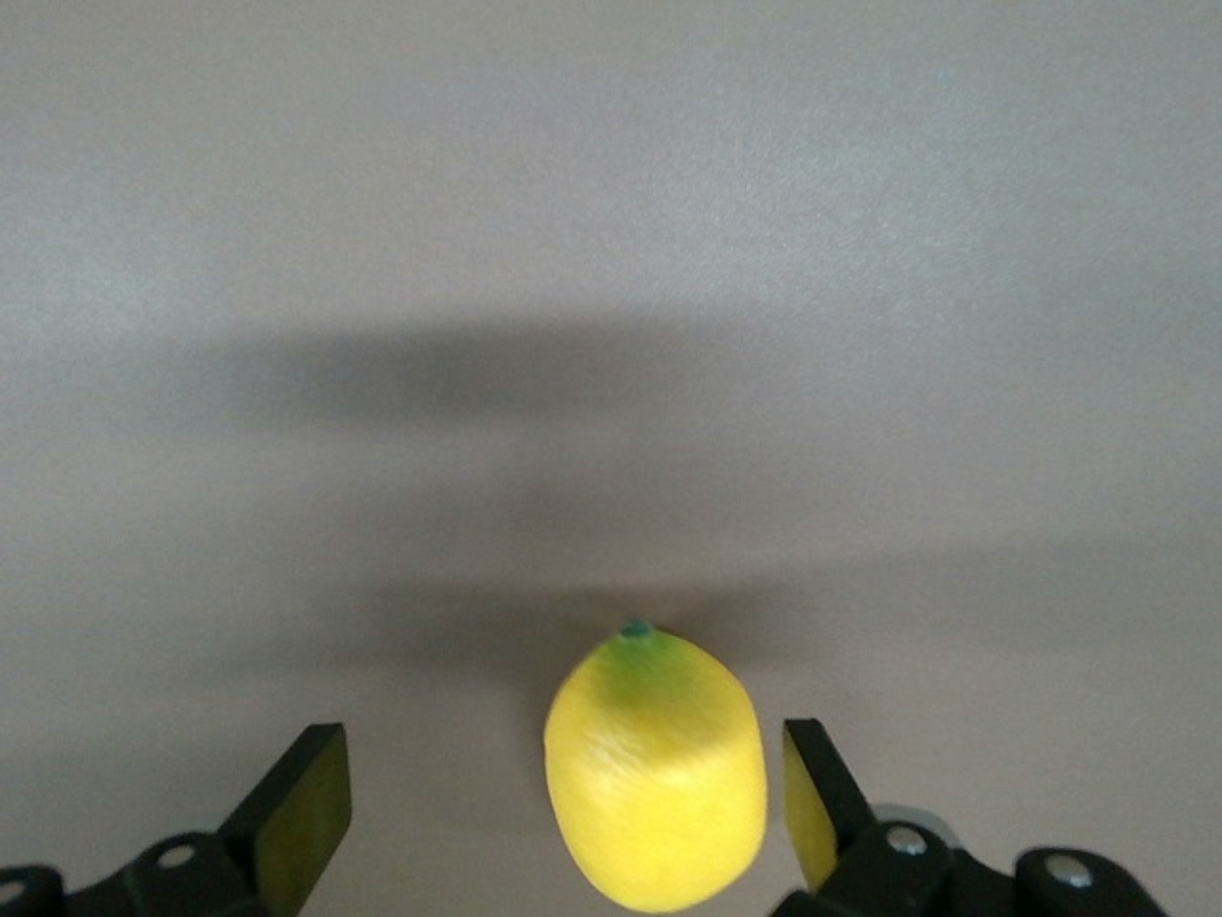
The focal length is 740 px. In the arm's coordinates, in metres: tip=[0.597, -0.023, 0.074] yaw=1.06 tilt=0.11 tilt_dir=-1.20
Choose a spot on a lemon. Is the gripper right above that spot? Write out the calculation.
Lemon: at (652, 736)
Spot straight below the gripper: (578, 678)
Error right in the picture ≈ 0.018 m
Error up in the picture ≈ -0.008 m
Picture right, in the arm's axes = (cos(yaw), sin(yaw)) = (cos(1.06), sin(1.06)) = (0.489, 0.872)
Picture up, in the arm's axes = (-sin(yaw), cos(yaw)) = (-0.872, 0.489)
Move = error right × picture right + error up × picture up = 0.018 × (0.489, 0.872) + (-0.008) × (-0.872, 0.489) = (0.016, 0.012) m
New position = tip + move = (0.597, -0.023) + (0.016, 0.012) = (0.613, -0.011) m
Distance to move = √(0.016² + 0.012²) = 0.02000 m
Lined up (within 0.02 m)? 0.02000 ≥ 0.02, so no
